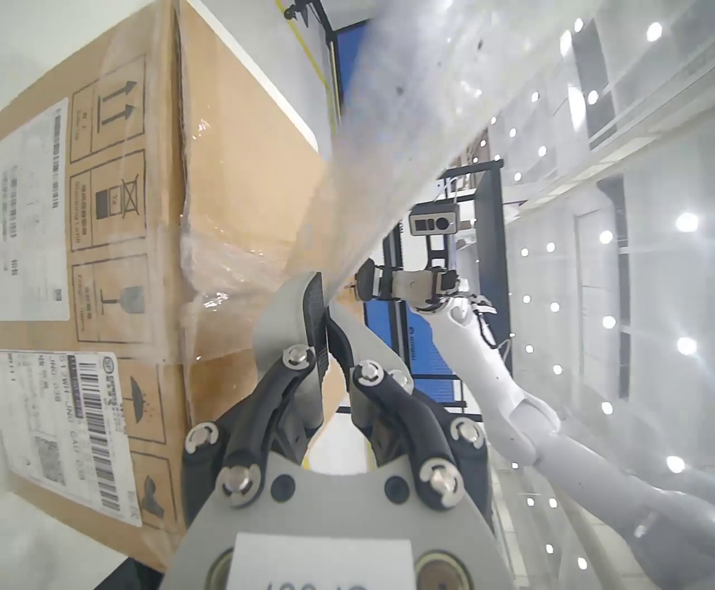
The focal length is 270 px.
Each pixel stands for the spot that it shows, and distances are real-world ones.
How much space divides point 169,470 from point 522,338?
6.568 metres

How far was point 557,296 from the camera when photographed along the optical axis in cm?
473.0

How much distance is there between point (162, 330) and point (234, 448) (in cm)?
5.7

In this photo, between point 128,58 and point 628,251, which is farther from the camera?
point 628,251

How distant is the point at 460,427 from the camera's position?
2.72 inches

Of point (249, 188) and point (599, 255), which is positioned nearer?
point (249, 188)

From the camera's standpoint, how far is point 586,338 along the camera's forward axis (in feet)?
14.210

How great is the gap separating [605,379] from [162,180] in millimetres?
5890

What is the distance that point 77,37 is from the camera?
0.181 m

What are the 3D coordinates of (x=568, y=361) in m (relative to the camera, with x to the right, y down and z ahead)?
(3.987, 1.081, 4.506)

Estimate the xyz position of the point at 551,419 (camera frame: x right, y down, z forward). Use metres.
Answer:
(0.376, 0.215, 0.460)

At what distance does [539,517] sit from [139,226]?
21.018ft

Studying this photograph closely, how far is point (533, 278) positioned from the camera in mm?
5159

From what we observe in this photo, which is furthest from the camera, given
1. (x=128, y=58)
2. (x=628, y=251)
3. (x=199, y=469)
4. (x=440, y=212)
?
(x=628, y=251)

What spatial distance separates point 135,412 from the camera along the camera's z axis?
0.099 meters

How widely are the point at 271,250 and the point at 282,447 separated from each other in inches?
3.95

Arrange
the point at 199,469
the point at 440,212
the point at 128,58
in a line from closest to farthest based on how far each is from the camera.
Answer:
the point at 199,469, the point at 128,58, the point at 440,212

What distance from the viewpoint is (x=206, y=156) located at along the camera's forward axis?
10.5 centimetres

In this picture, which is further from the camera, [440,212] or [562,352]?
[562,352]

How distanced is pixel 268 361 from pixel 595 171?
6.010 metres

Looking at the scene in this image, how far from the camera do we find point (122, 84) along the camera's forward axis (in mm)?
96

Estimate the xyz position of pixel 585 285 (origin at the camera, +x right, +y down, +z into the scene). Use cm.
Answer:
(419.2, -24.7, 439.2)

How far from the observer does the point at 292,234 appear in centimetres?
16.7
